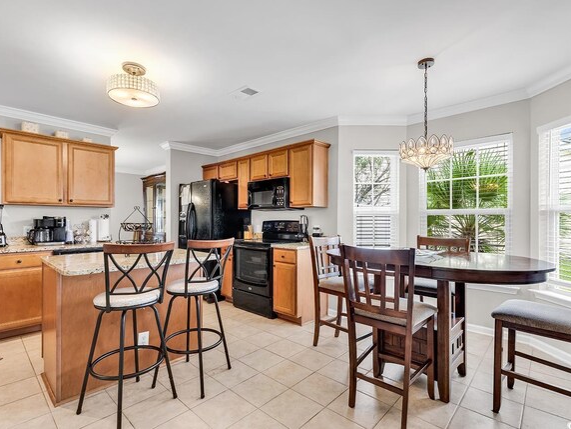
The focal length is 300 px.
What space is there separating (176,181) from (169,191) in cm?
21

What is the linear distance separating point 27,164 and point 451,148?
4604 millimetres

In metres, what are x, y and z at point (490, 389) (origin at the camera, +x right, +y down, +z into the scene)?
(1.48, 1.26, 2.21)

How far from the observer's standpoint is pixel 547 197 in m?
2.95

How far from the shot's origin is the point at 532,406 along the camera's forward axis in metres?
2.02

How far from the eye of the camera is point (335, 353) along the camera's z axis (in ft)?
9.09

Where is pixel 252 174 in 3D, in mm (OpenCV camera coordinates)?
(-523, -619, 4624)

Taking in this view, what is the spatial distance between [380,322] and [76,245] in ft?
12.0

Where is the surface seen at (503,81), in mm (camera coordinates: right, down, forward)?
(2101, -1282, 2950)

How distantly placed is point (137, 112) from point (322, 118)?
237cm

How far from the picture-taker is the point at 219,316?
236 cm

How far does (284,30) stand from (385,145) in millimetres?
2281

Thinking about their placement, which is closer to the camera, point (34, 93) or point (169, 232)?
point (34, 93)

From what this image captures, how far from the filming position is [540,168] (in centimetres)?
300

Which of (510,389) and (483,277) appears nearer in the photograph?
(483,277)

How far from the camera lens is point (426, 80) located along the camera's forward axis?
2.87m

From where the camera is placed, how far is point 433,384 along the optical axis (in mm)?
2092

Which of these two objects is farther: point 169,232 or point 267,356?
point 169,232

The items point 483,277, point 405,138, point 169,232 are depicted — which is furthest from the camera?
point 169,232

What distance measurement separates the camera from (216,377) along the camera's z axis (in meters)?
2.31

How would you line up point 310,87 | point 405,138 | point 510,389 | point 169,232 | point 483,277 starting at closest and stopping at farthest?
1. point 483,277
2. point 510,389
3. point 310,87
4. point 405,138
5. point 169,232

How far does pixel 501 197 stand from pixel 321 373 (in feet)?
8.75

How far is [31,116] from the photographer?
3.65 m
